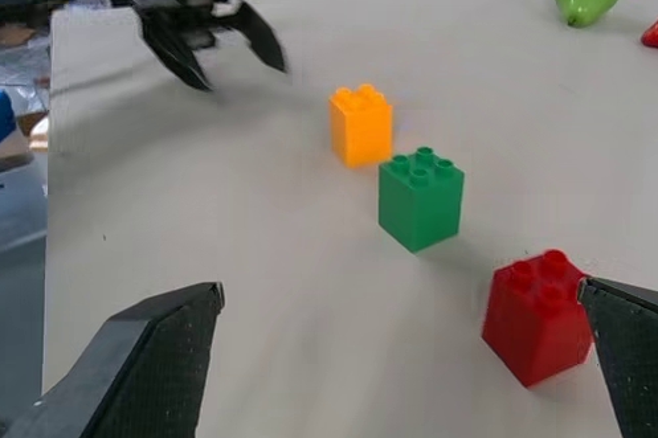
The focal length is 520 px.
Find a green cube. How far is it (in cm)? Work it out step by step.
Position in the image: (420, 185)
Edges: (421, 148), (421, 249)
Size in the image = 249 - 148 = 101 px
Actual size: about 5.2 cm
Distance from the camera = focal length * actual size / size in the image = 520 * 5.2 / 101 = 26.8 cm
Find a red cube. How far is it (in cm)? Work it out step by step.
Position in the image: (538, 331)
Edges: (515, 262), (560, 371)
Size in the image = sqrt((560 - 515)^2 + (371 - 262)^2) = 118 px
Actual size: about 4.7 cm
Distance from the camera = focal length * actual size / size in the image = 520 * 4.7 / 118 = 20.7 cm
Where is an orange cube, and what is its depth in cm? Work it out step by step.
Position in the image: (362, 113)
Edges: (359, 88), (363, 164)
Size in the image = sqrt((363 - 359)^2 + (164 - 88)^2) = 76 px
Actual size: about 4.9 cm
Distance from the camera = focal length * actual size / size in the image = 520 * 4.9 / 76 = 33.5 cm
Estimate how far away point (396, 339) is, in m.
0.227
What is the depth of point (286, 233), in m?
0.288
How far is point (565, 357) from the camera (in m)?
0.202
